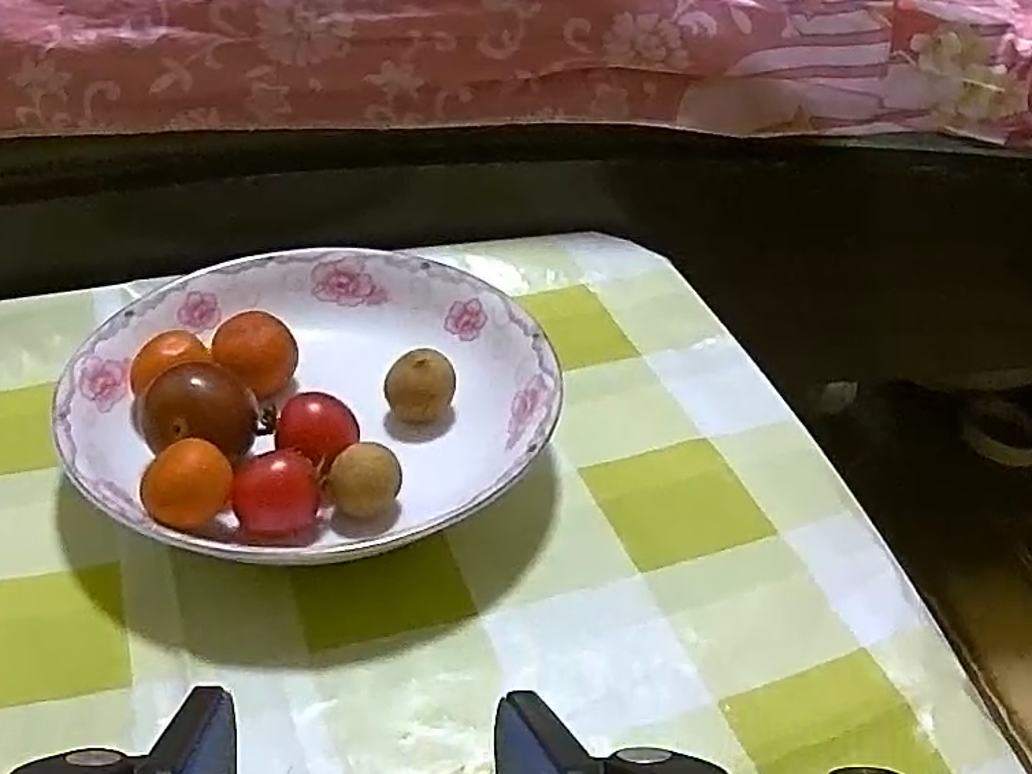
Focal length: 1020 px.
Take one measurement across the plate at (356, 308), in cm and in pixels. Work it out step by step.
Real size ≈ 18.1 cm
Edge pixels: (54, 436), (560, 377)
Apparent size = √((560 − 54)² + (436 − 377)²) = 509 px
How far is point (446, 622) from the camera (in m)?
0.320
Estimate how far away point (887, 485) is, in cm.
78.5
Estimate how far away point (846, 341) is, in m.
0.561
